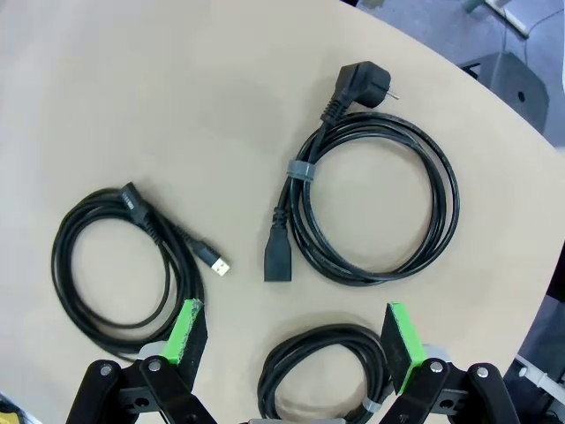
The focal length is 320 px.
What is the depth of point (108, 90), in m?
0.251
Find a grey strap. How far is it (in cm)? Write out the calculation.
Pixel: (298, 170)
Endpoints: (288, 167), (313, 173)
Apparent span = √((313 - 288)² + (173 - 167)²) = 26 px
Real span ≈ 2.0 cm
Distance = focal length × real span / apparent span = 320 × 2.0 / 26 = 24.6 cm
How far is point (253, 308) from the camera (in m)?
0.275
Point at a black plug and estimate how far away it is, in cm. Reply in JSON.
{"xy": [364, 83], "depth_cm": 23.3}
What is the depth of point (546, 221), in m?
0.288
